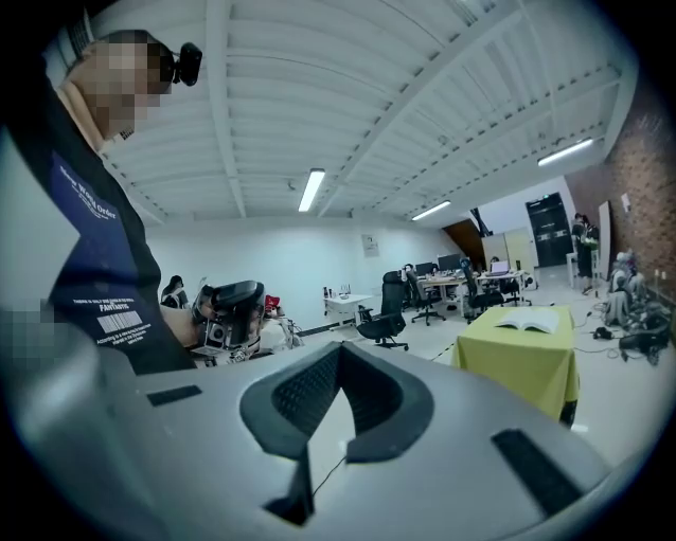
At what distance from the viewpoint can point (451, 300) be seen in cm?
386.6

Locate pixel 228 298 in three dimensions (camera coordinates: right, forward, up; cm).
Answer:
(-16.6, 21.5, -4.3)

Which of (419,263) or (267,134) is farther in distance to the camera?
(419,263)

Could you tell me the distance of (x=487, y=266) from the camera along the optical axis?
15.555ft

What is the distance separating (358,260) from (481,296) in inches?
107.20

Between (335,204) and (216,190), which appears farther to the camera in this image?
(335,204)

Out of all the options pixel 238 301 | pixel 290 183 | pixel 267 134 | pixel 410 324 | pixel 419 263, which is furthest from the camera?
pixel 419 263

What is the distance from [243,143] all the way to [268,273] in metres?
2.416

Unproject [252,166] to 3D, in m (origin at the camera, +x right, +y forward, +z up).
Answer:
(-1.270, 1.957, 1.531)

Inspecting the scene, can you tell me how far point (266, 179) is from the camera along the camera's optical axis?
2.326 meters

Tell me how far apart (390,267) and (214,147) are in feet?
14.528

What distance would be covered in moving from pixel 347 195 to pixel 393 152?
1.470m

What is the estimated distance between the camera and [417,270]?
4414 millimetres

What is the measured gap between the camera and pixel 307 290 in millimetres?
3499

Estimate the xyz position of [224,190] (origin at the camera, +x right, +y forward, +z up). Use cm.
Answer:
(-201.5, 229.6, 140.7)

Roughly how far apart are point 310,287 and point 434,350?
2.634 meters

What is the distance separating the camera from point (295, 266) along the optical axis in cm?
344.7

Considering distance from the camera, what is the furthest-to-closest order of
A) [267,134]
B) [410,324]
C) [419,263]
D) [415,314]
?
1. [419,263]
2. [415,314]
3. [410,324]
4. [267,134]

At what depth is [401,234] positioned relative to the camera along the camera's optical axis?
462.3 centimetres

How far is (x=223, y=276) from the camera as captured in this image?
2902 millimetres

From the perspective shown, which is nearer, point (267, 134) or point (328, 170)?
point (267, 134)

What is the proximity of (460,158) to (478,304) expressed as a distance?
7.863ft

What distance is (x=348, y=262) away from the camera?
389.0 cm
